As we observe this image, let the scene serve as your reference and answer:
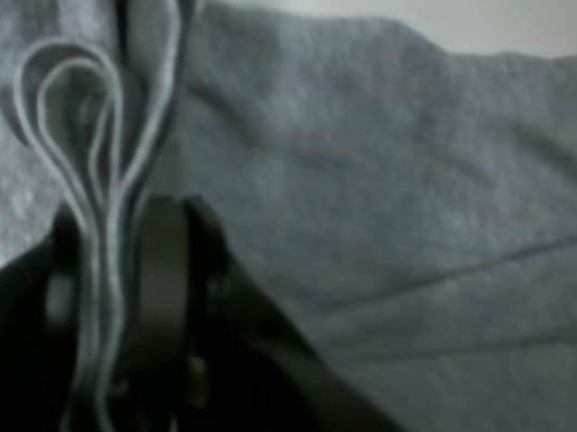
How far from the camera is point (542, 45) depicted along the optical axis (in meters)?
0.28

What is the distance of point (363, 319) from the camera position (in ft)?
0.67

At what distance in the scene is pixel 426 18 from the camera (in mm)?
256

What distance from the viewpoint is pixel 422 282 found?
0.696 feet

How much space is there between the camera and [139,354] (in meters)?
0.09
